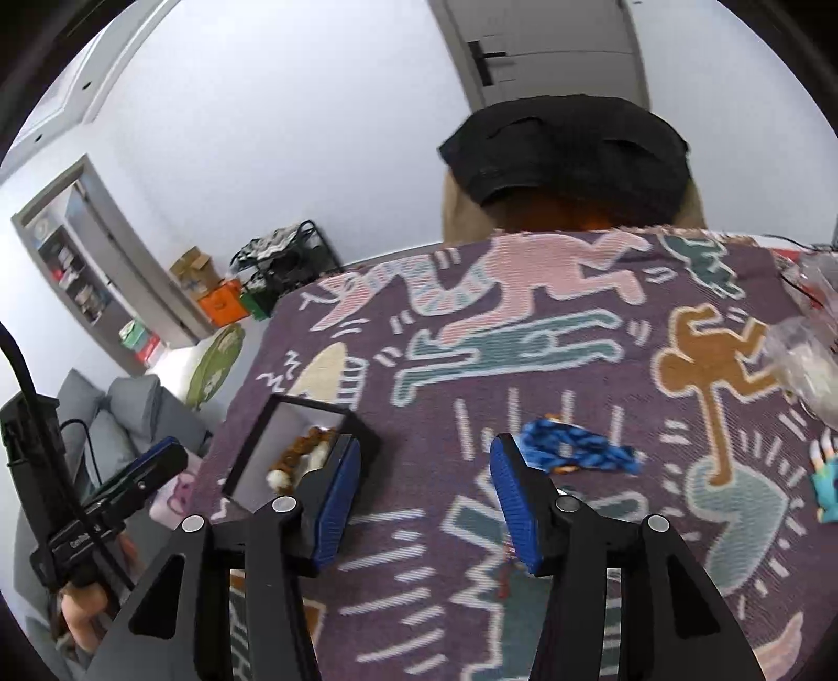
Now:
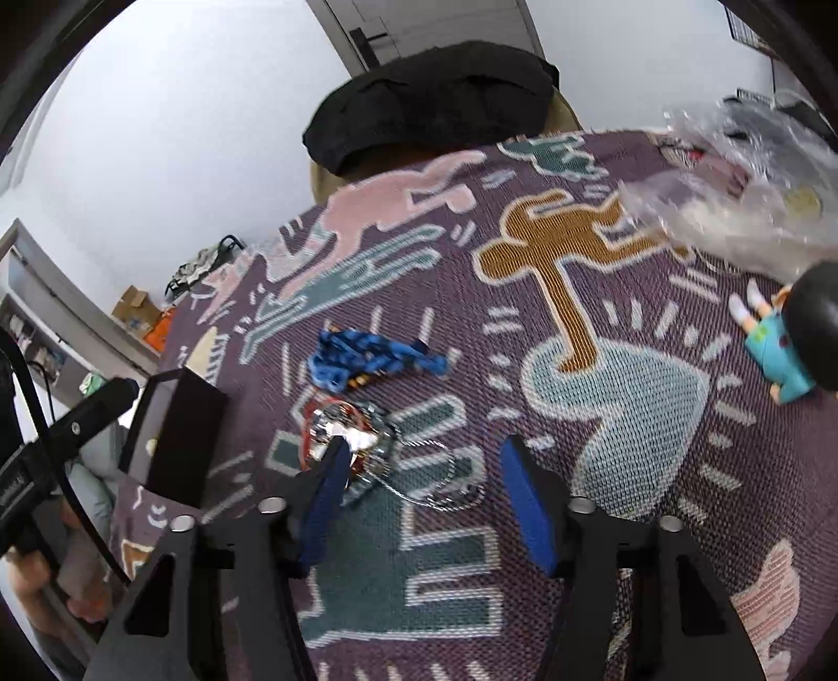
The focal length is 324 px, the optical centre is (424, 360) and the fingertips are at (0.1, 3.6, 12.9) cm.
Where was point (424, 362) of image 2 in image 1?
[629, 464]
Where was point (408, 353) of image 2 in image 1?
[621, 457]
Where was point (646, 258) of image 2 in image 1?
[768, 394]
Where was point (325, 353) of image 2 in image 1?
[536, 437]
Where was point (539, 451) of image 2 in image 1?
[690, 542]
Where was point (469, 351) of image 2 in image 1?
[651, 456]
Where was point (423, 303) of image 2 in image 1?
[613, 399]
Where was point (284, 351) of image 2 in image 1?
[459, 408]
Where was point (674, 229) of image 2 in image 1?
[794, 380]
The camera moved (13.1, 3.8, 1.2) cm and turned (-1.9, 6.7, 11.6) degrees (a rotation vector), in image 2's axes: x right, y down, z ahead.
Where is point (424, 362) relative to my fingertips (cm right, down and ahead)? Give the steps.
Same point in image 1: (629, 464)
Lens distortion: too large to triangulate
Estimated depth ≈ 19.1 cm
Right of the camera = (x − centre x) × depth ÷ focal length = (424 − 424) × 19.1 ÷ 324 = 0.0 cm
Down from the camera = (y − centre y) × depth ÷ focal length = (362 − 360) × 19.1 ÷ 324 = 0.1 cm
Offset = (right, down, depth) − fingertips = (0.0, 0.1, 19.1) − (0.1, 3.6, 12.9) = (-0.1, -3.5, 6.2) cm
Would the fingertips close on that exact spot? no
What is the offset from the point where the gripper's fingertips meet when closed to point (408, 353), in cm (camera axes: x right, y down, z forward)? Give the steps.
Same point in image 1: (621, 457)
Lens distortion: too large to triangulate
Estimated depth ≈ 18.9 cm
Right of the camera = (x − centre x) × depth ÷ focal length = (408 − 424) × 18.9 ÷ 324 = -0.9 cm
Down from the camera = (y − centre y) × depth ÷ focal length = (353 − 360) × 18.9 ÷ 324 = -0.4 cm
Offset = (right, down, depth) − fingertips = (-0.9, -0.4, 18.9) − (0.1, 3.6, 12.9) = (-1.0, -4.0, 6.0) cm
Would the fingertips close on that exact spot? no
